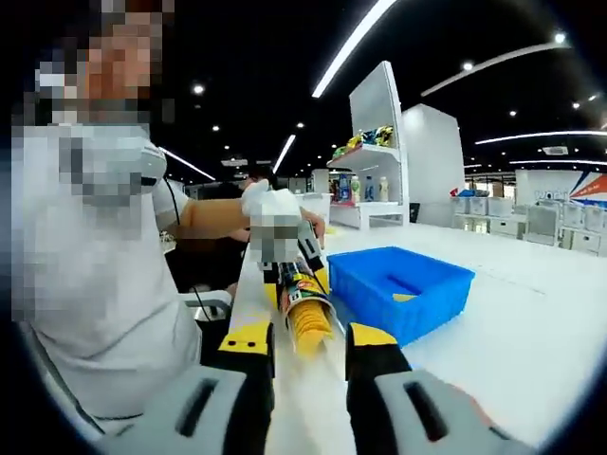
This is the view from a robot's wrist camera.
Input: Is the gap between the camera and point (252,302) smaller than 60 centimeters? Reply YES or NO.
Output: YES.
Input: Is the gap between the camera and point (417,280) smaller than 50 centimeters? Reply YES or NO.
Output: YES.
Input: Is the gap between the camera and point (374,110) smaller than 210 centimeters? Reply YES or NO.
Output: YES.
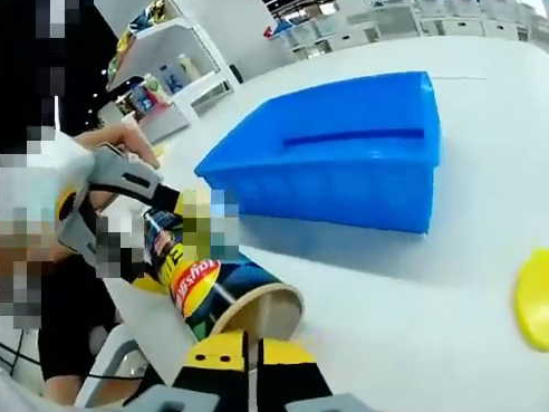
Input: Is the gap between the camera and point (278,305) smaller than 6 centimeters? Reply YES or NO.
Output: NO.
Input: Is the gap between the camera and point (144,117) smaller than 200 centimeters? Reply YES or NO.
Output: YES.
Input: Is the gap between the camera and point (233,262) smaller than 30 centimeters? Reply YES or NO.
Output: YES.
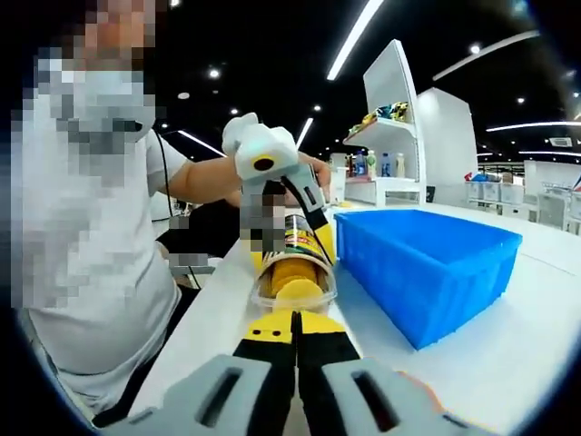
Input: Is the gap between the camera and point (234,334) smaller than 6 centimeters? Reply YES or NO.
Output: NO.
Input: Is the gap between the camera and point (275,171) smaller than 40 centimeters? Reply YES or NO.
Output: YES.
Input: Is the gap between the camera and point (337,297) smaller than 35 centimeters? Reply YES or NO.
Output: YES.
